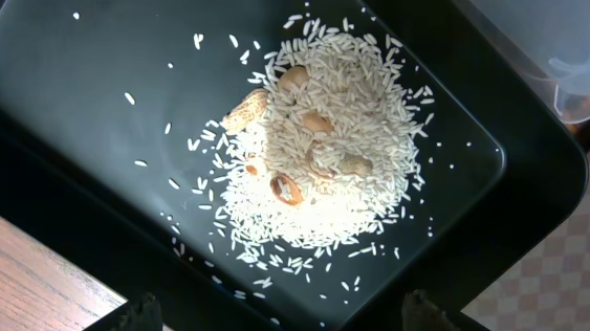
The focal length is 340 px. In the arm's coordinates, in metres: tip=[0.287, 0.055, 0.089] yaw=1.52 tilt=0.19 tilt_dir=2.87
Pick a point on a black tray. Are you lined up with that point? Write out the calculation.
Black tray: pixel (96, 221)
Going straight down, the gripper lands at: (271, 205)
Error right in the picture ≈ -0.093 m
Error up in the picture ≈ -0.008 m
Picture right, in the arm's axes = (cos(yaw), sin(yaw)) = (cos(1.52), sin(1.52)) = (0.051, 0.999)
Picture up, in the arm's axes = (-sin(yaw), cos(yaw)) = (-0.999, 0.051)
Move = error right * picture right + error up * picture up = -0.093 * (0.051, 0.999) + (-0.008) * (-0.999, 0.051) = (0.003, -0.093) m
Target = tip + move = (0.287, 0.055) + (0.003, -0.093) = (0.290, -0.038) m
Distance to move = sqrt(0.003^2 + (-0.093)^2) = 0.093 m
Lined up (within 0.02 m)? 0.093 >= 0.02, so no
